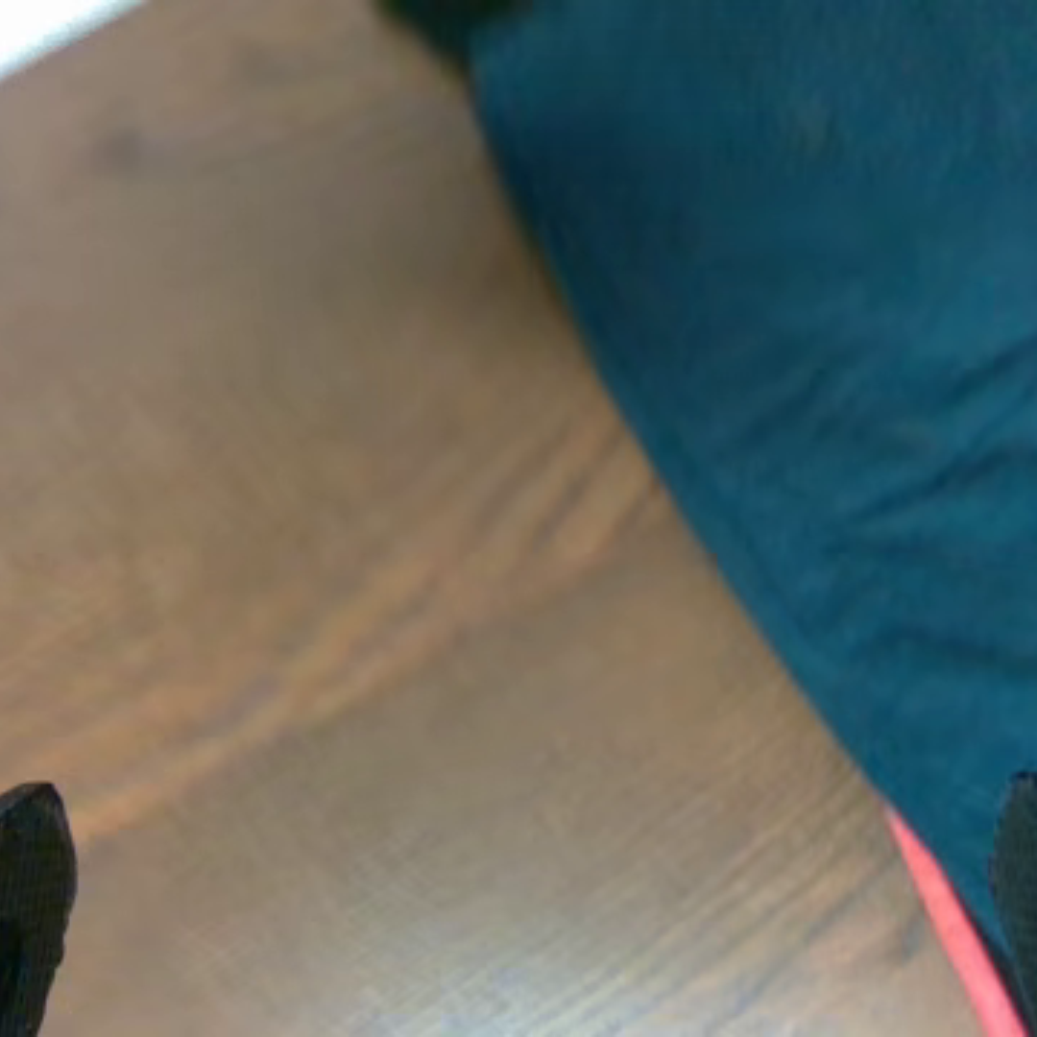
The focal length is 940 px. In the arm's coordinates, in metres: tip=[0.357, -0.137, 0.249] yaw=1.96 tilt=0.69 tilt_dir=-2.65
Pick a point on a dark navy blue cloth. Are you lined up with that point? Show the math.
Dark navy blue cloth: at (1024, 341)
Going straight down, the gripper lands at: (586, 790)
Error right in the picture: about 0.163 m
Error up in the picture: about 0.161 m
Picture right, in the arm's axes = (cos(yaw), sin(yaw)) = (cos(1.96), sin(1.96)) = (-0.379, 0.925)
Picture up, in the arm's axes = (-sin(yaw), cos(yaw)) = (-0.925, -0.379)
Move = error right * picture right + error up * picture up = 0.163 * (-0.379, 0.925) + 0.161 * (-0.925, -0.379) = (-0.211, 0.090) m
Target = tip + move = (0.357, -0.137) + (-0.211, 0.090) = (0.146, -0.047) m
Distance to move = sqrt((-0.211)^2 + 0.090^2) = 0.229 m
Lined up (within 0.02 m)? 0.229 >= 0.02, so no
